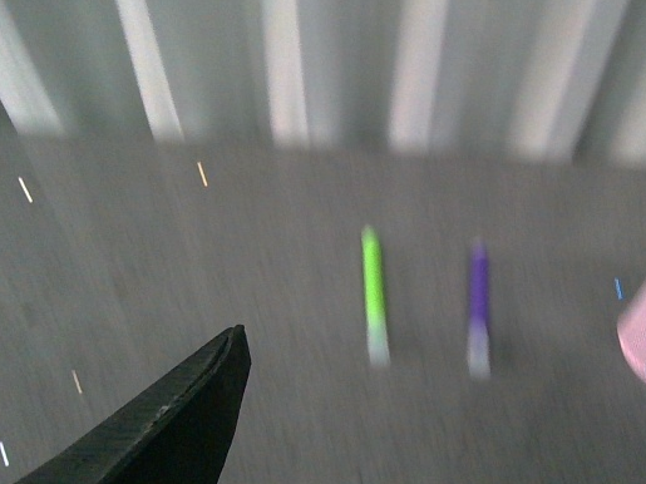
The TCP must translate sideways to align with the lime-green marker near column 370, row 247, by 4 cm to the left.
Measured against the claw, the purple pen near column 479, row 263 lies right.
The approach-axis offset between the TCP and the lime-green marker is 33 cm.
The approach-axis offset between the TCP and the purple pen is 32 cm.
